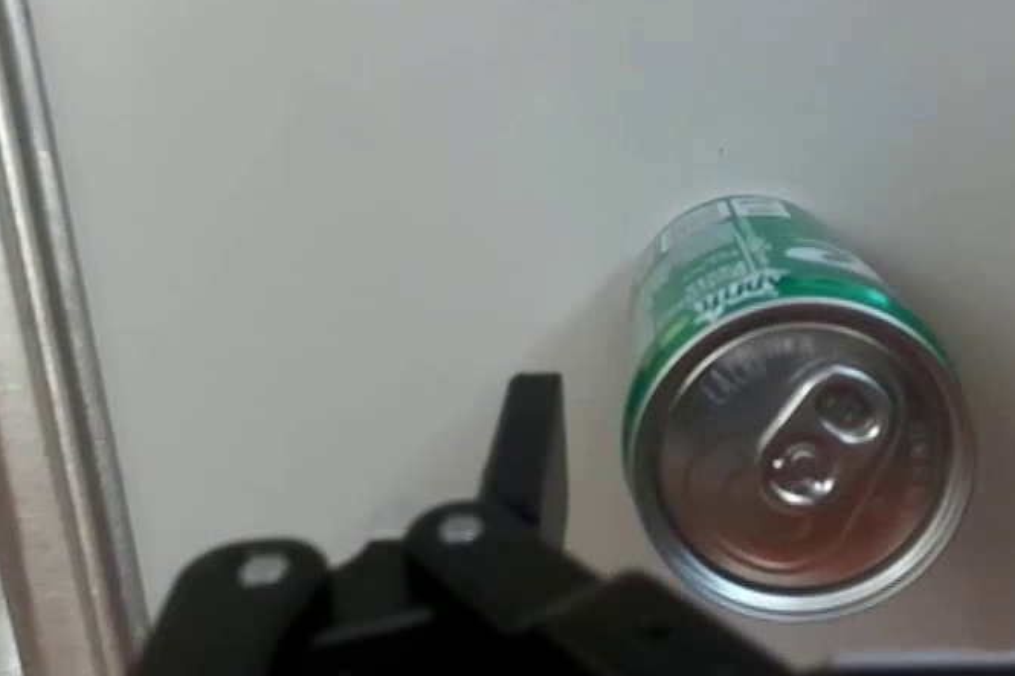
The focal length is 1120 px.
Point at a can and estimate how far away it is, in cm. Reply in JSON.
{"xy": [797, 429], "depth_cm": 18.2}
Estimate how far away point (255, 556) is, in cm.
10.9
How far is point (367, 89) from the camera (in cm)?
25.5
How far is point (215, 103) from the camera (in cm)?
25.5
